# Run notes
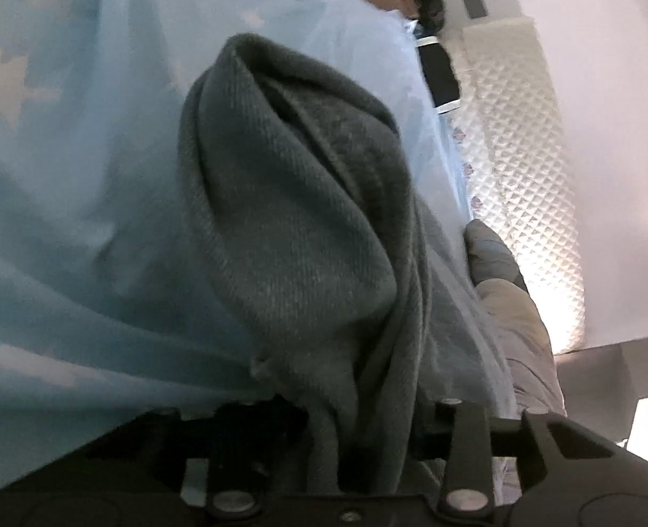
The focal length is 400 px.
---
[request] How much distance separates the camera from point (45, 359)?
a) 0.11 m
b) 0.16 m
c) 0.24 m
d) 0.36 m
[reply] a
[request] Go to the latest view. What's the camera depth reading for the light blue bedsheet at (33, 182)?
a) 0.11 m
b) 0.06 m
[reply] a
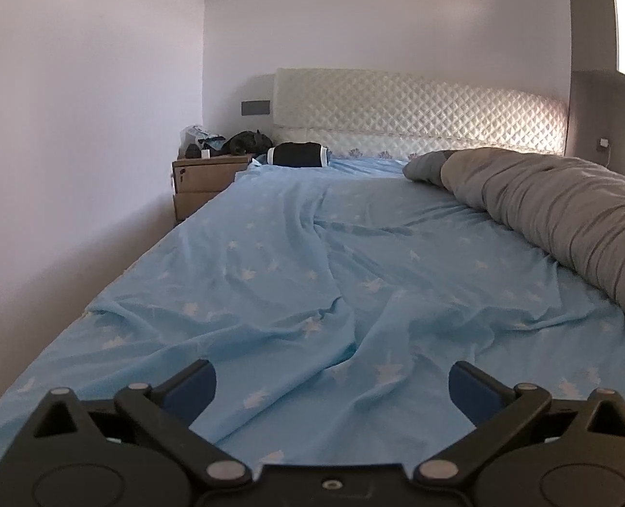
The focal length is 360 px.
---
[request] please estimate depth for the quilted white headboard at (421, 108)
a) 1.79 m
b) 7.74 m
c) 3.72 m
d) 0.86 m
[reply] a
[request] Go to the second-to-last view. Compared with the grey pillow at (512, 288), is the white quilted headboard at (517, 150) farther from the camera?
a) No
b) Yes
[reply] b
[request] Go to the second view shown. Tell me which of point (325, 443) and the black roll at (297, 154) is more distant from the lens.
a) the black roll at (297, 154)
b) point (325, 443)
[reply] a
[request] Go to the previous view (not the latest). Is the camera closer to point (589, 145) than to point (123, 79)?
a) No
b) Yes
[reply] a
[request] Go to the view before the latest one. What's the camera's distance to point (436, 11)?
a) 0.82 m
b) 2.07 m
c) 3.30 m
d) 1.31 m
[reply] d
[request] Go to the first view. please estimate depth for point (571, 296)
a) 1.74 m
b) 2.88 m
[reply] a
